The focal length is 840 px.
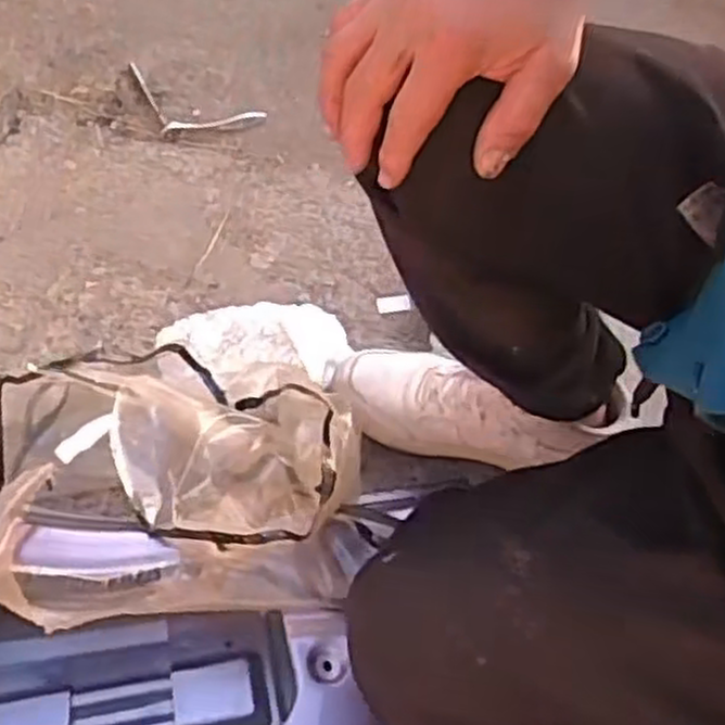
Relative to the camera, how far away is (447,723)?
21.35 inches

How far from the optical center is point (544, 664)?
517 millimetres

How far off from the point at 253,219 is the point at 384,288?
7.54 inches

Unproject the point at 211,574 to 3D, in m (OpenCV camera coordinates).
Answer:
(-0.120, 0.166, 0.682)

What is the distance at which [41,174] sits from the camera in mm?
1056

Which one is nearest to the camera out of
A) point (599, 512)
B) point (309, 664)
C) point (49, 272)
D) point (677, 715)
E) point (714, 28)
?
point (677, 715)

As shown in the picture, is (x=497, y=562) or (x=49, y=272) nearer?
(x=497, y=562)

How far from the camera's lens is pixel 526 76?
43.5 centimetres

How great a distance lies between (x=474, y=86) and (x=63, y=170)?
763 millimetres

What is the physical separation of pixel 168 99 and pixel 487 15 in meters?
0.80

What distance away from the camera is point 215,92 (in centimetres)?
114.5

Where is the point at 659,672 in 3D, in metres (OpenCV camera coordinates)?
(0.165, 0.171, 0.499)

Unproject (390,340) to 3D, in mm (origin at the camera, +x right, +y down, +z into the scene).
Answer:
(31, -27, 967)

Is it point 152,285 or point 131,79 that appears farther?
point 131,79

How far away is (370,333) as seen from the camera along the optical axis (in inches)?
37.98

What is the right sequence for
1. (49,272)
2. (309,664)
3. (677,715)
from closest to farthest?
1. (677,715)
2. (309,664)
3. (49,272)

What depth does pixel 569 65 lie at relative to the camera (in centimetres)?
43.6

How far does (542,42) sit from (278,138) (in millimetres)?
722

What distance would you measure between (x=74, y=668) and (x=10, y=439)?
23.6 centimetres

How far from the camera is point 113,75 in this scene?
115.3cm

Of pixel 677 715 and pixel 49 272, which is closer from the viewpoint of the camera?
pixel 677 715

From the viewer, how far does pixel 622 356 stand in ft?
2.54

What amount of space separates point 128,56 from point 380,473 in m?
0.72
